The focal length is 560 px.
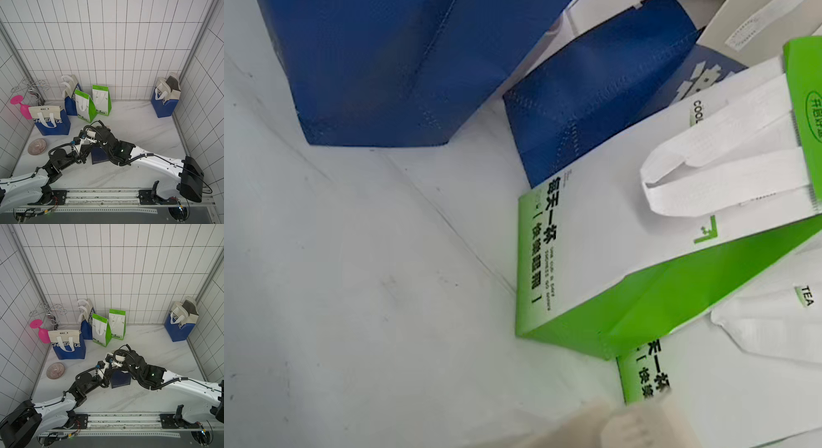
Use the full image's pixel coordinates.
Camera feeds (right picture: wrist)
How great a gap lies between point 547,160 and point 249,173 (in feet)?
0.74

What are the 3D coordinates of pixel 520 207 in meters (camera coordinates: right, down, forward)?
(0.003, -0.012, 0.487)

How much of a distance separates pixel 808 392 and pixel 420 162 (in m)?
0.33

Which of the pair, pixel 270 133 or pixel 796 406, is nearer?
pixel 796 406

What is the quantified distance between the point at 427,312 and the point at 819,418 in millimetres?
279

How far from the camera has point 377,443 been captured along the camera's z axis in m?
0.35

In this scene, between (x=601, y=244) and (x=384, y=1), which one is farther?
(x=601, y=244)

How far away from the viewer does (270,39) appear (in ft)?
1.31

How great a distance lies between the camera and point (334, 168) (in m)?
0.41

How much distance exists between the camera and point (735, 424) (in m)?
0.39

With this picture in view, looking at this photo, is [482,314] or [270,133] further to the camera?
[482,314]

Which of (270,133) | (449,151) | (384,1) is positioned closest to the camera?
(384,1)

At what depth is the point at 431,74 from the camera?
1.306 feet

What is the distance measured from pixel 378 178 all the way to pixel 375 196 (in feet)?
0.05

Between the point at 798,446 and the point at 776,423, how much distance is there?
0.24 metres

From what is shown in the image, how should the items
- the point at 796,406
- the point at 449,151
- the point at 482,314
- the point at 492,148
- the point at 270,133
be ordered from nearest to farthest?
the point at 796,406 → the point at 270,133 → the point at 482,314 → the point at 449,151 → the point at 492,148

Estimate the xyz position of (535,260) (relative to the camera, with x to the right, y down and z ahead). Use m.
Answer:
(0.014, 0.028, 0.440)

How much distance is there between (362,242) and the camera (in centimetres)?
39.7

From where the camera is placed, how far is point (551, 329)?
42.1cm

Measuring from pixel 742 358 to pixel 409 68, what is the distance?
0.29 metres

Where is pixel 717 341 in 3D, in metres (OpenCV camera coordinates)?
(0.151, 0.085, 0.405)

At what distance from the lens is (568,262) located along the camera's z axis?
40.5 cm

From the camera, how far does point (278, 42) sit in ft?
1.27
